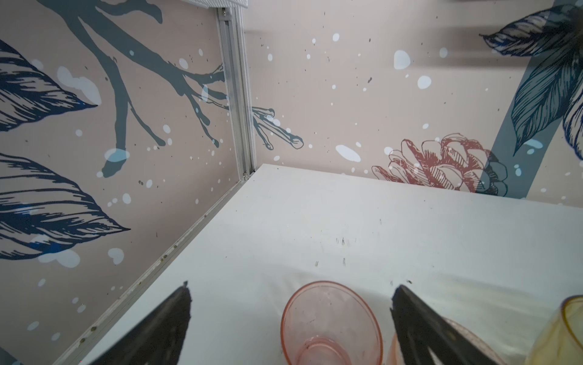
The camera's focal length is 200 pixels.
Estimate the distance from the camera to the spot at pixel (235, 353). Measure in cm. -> 20.6 centimetres
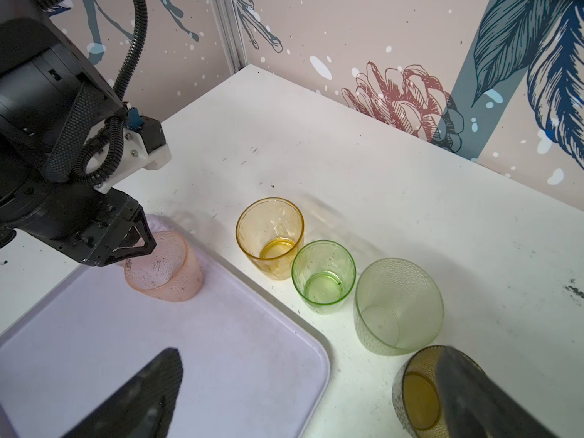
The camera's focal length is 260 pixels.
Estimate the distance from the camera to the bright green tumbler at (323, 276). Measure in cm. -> 37.1 centimetres
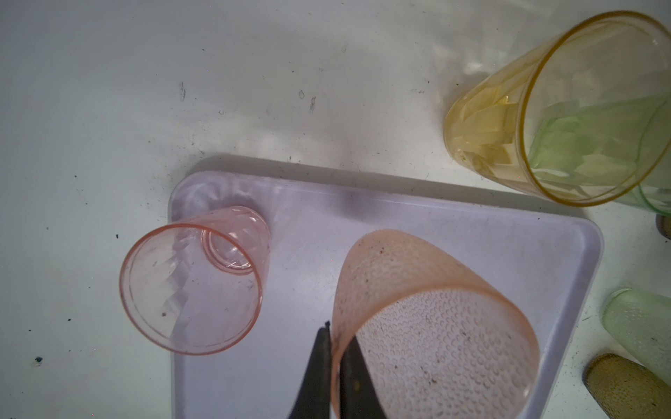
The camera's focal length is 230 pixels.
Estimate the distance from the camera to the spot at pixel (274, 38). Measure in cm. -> 17.4 centimetres
